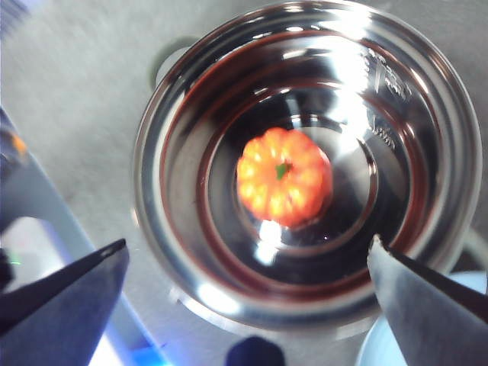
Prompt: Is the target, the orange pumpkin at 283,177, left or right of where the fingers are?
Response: right

